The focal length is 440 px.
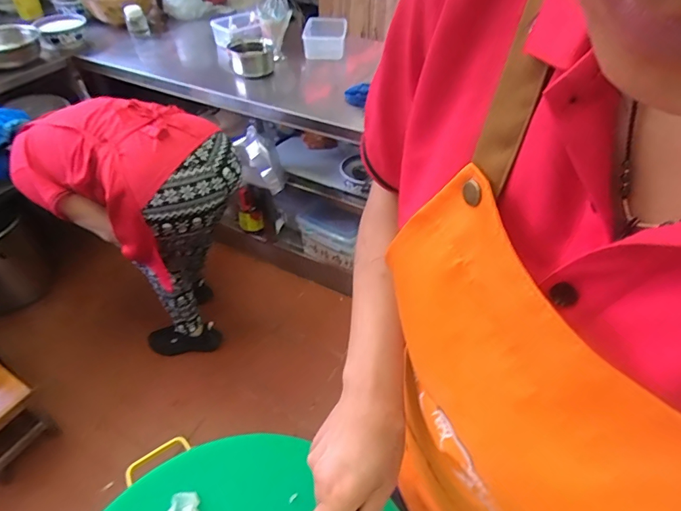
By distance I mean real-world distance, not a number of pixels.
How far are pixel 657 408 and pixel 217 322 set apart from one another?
5.259ft

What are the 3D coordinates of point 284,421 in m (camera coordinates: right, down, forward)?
(-0.181, 0.537, 1.409)

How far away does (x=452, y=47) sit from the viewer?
0.818 feet

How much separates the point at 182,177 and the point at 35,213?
88.3cm

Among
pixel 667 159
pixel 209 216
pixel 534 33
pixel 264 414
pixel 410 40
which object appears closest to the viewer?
pixel 667 159

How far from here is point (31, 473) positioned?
1.24 m

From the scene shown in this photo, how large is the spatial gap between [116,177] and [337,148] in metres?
0.85

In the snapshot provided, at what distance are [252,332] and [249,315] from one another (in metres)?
0.07

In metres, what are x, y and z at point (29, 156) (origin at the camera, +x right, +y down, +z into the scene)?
(-0.742, -0.236, 1.040)

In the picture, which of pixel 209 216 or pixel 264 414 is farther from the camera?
pixel 264 414

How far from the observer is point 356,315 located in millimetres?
434

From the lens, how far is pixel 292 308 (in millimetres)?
1741

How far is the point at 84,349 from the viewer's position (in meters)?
1.55

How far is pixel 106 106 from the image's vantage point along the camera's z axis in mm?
1074

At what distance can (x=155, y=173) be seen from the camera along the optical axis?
969 millimetres

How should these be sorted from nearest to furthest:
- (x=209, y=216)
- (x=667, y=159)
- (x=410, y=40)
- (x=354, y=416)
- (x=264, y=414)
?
1. (x=667, y=159)
2. (x=410, y=40)
3. (x=354, y=416)
4. (x=209, y=216)
5. (x=264, y=414)

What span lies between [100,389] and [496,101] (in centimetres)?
157.9

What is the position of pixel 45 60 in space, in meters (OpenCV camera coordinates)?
(-1.045, -0.692, 1.542)

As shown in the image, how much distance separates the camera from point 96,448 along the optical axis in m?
1.30

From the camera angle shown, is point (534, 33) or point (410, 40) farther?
point (410, 40)

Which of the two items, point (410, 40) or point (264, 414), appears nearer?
point (410, 40)

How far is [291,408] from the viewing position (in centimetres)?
145.0

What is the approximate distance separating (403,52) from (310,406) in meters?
1.34
